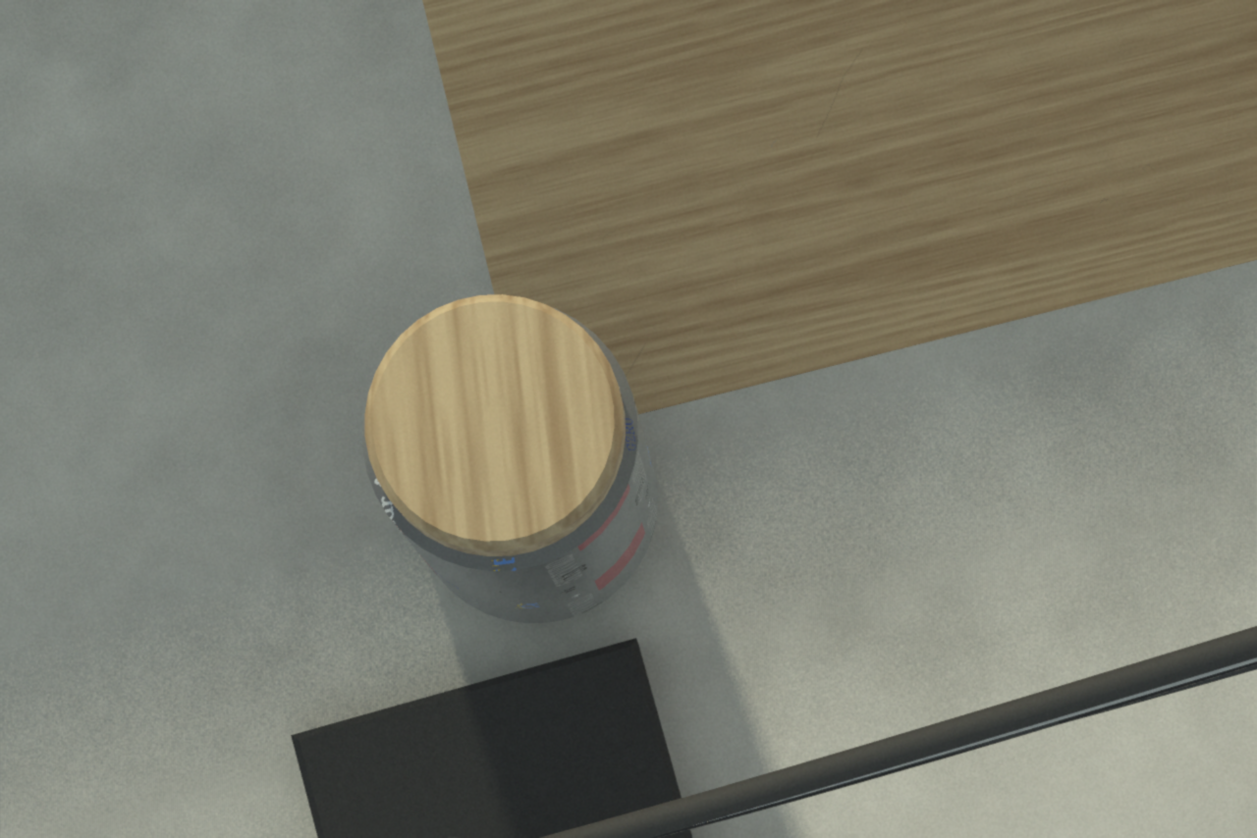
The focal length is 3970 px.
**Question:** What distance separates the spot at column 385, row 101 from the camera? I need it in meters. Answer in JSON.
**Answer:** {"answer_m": 1.077}

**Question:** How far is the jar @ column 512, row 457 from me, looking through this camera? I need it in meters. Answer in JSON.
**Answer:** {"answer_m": 0.914}

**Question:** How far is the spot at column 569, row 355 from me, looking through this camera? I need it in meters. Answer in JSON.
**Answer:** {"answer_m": 0.917}

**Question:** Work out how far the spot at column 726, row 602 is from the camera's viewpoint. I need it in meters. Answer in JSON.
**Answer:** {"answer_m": 1.051}

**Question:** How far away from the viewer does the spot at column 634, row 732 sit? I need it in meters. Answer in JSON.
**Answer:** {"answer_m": 1.032}

